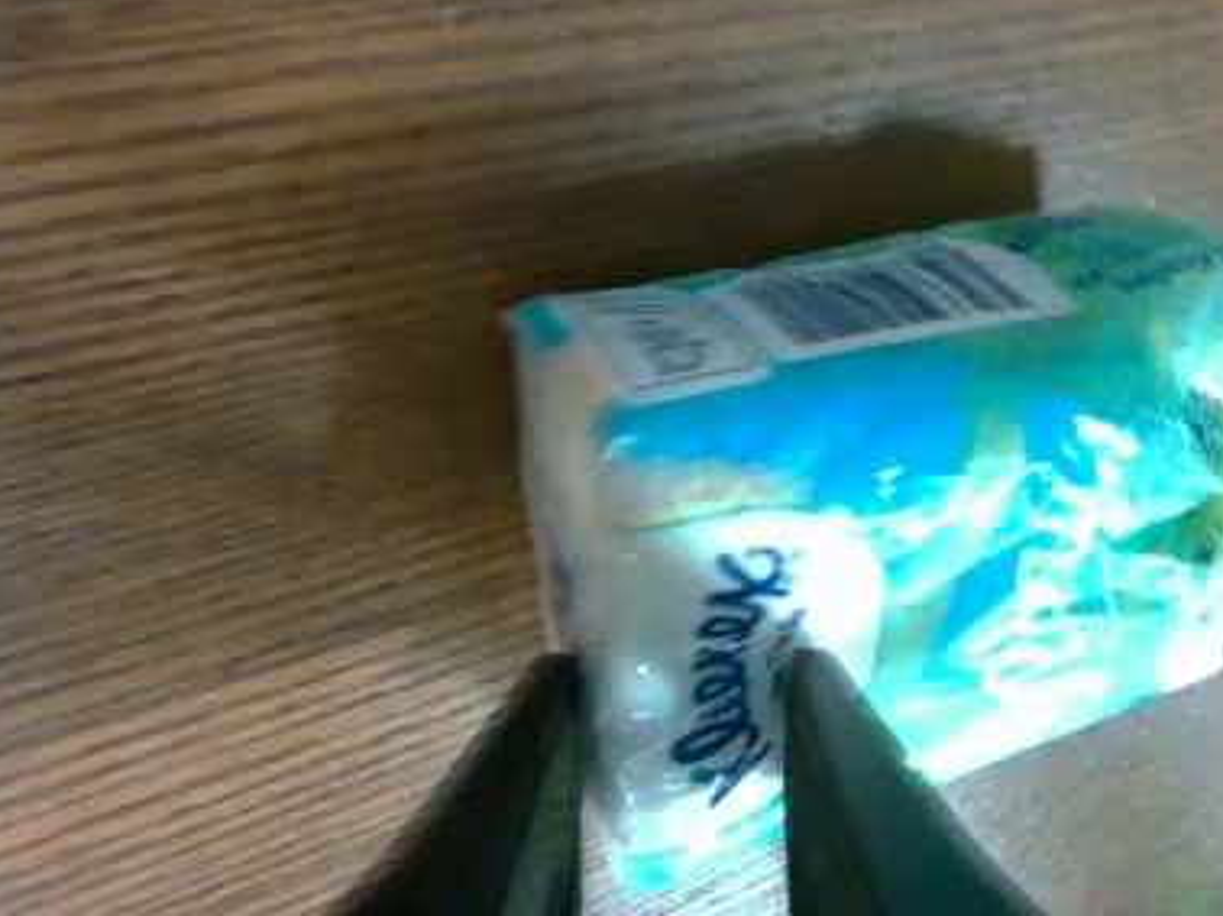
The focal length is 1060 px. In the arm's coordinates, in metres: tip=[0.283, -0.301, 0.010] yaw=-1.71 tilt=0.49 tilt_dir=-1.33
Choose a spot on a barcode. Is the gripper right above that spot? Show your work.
Barcode: pixel (917, 289)
Spot straight below the gripper: (681, 707)
Gap right in the image ≈ 0.023 m
Gap up in the image ≈ 0.037 m
Image right, in the arm's axes = (cos(yaw), sin(yaw)) = (cos(-1.71), sin(-1.71)) = (-0.139, -0.990)
Image up, in the arm's axes = (-sin(yaw), cos(yaw)) = (0.990, -0.139)
Move = gap right · image right + gap up · image up = 0.023 · (-0.139, -0.990) + 0.037 · (0.990, -0.139) = (0.033, -0.028) m
Goal = tip + move = (0.283, -0.301) + (0.033, -0.028) = (0.316, -0.329) m
Length of the move = √(0.033² + (-0.028)²) = 0.043 m
Lined up (within 0.02 m)? 0.043 ≥ 0.02, so no
